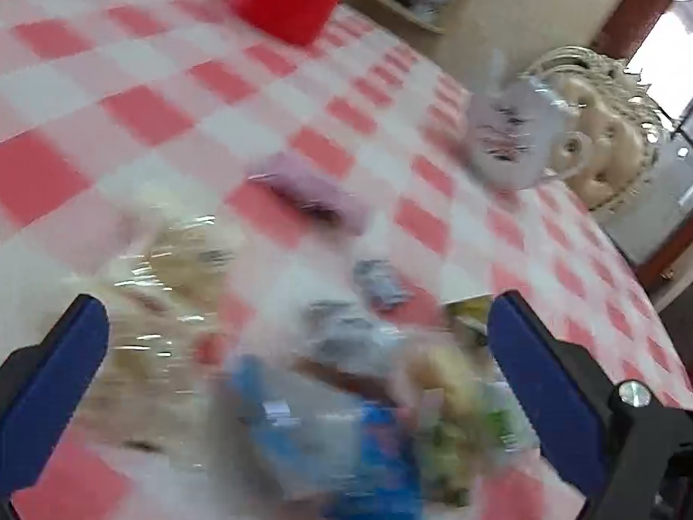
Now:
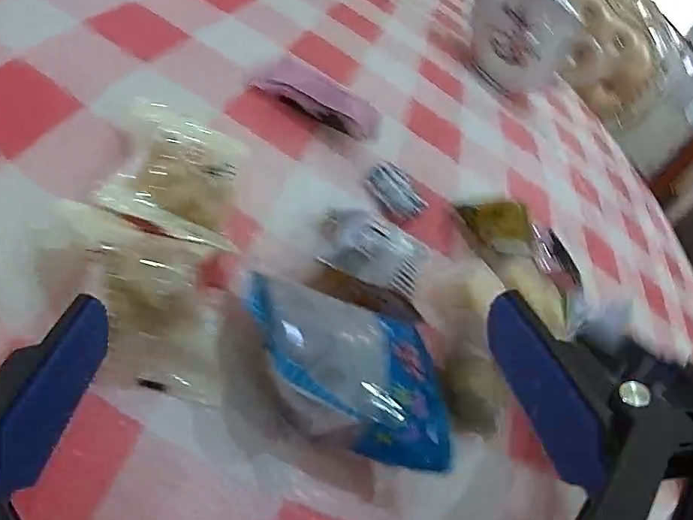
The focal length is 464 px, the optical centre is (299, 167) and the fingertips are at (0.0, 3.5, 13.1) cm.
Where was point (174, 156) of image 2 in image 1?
[175, 240]
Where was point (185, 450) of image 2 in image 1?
[171, 508]
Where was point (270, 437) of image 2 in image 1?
[251, 503]
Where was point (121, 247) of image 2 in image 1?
[122, 319]
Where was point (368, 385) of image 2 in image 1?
[345, 459]
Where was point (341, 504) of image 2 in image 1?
out of view
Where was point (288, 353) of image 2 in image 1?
[271, 427]
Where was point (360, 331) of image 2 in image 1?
[340, 410]
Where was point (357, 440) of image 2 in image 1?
[331, 508]
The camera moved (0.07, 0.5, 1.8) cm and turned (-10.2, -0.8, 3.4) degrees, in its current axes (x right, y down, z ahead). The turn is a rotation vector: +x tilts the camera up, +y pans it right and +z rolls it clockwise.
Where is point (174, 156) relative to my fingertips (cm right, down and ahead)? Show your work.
Same point in image 1: (175, 240)
Lens distortion: too large to triangulate
Depth by eye ≈ 20.0 cm
Right of the camera = (x - centre x) · depth / focal length = (174 - 299) · 20.0 / 464 = -5.4 cm
Down from the camera = (y - centre y) · depth / focal length = (156 - 167) · 20.0 / 464 = -0.5 cm
Offset = (right, down, depth) - fingertips = (-5.4, -0.5, 20.0) - (0.0, 3.5, 13.1) = (-5.4, -4.0, 6.9) cm
Would closing now pinch that exact spot? no
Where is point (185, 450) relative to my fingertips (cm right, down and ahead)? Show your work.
Same point in image 1: (171, 508)
Lens distortion: too large to triangulate
Depth by eye ≈ 13.4 cm
Right of the camera ≈ -3.9 cm
Down from the camera ≈ 9.7 cm
Offset = (right, down, depth) - fingertips = (-3.9, 9.7, 13.4) - (0.0, 3.5, 13.1) = (-3.9, 6.2, 0.3) cm
Would closing now pinch that exact spot? no
